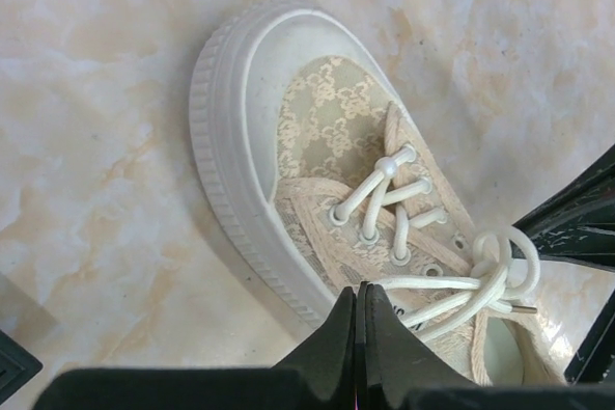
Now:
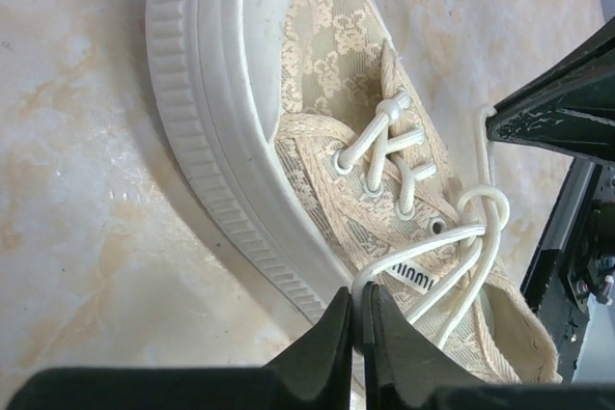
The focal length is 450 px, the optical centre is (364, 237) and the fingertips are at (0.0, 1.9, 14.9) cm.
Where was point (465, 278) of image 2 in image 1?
[447, 313]
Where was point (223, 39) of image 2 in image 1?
[231, 125]
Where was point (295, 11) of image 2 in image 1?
[292, 95]
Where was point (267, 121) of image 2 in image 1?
[266, 186]
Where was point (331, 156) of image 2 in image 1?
[327, 210]
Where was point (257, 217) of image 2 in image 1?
[270, 260]
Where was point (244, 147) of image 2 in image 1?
[251, 206]
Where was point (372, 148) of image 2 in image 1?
[368, 202]
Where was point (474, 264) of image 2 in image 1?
[465, 301]
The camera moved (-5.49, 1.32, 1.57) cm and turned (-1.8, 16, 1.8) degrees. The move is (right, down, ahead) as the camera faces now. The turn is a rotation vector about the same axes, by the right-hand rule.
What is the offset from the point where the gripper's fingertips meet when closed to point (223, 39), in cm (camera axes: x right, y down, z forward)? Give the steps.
Same point in image 1: (231, 125)
Lens distortion: small
Without the rotation = (231, 125) rotated by (1.8, -16, -1.8) degrees = (71, 100)
Shift in x = 71 − 223 = -152 px
Pixels from centre = 71 − 364 = -293 px
Depth = (focal length × move right − pixels from centre × move ahead) ÷ shift = (450 × (-5.49) − (-293) × 1.57) ÷ (-152) = (-2470.5 − (-460.01)) ÷ (-152) = -2010.49 ÷ (-152) = 13.2 cm
Right of the camera = (x − centre x) × depth ÷ focal length = (223 − 364) × 13.2 ÷ 450 = -4.1 cm
Down from the camera = (y − centre y) × depth ÷ focal length = (39 − 237) × 13.2 ÷ 450 = -5.8 cm
Offset = (right, down, depth) − fingertips = (-4.1, -5.8, 13.2) − (0.0, 1.9, 14.9) = (-4.1, -7.7, -1.7) cm
Between the fingers? no
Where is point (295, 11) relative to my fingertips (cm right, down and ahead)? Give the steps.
Same point in image 1: (292, 95)
Lens distortion: small
Without the rotation = (292, 95) rotated by (1.8, -16, -1.8) degrees = (146, 70)
Shift in x = 146 − 295 = -149 px
Pixels from centre = 146 − 364 = -218 px
Depth = (focal length × move right − pixels from centre × move ahead) ÷ shift = (450 × (-5.49) − (-218) × 1.57) ÷ (-149) = (-2470.5 − (-342.26)) ÷ (-149) = -2128.24 ÷ (-149) = 14.3 cm
Right of the camera = (x − centre x) × depth ÷ focal length = (295 − 364) × 14.3 ÷ 450 = -2.2 cm
Down from the camera = (y − centre y) × depth ÷ focal length = (11 − 237) × 14.3 ÷ 450 = -7.2 cm
Offset = (right, down, depth) − fingertips = (-2.2, -7.2, 14.3) − (0.0, 1.9, 14.9) = (-2.2, -9.1, -0.6) cm
Between the fingers? no
